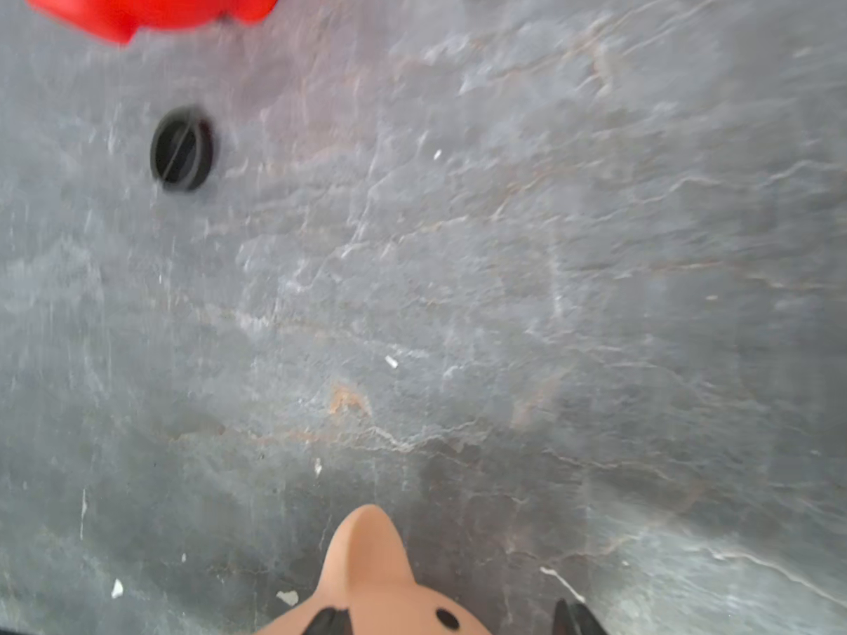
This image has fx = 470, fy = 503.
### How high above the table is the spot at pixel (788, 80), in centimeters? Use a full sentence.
Relative to the table, the height of the spot at pixel (788, 80) is 0.0 cm.

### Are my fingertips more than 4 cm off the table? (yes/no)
yes

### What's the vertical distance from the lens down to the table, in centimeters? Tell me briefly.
The camera is 15.2 cm above the table.

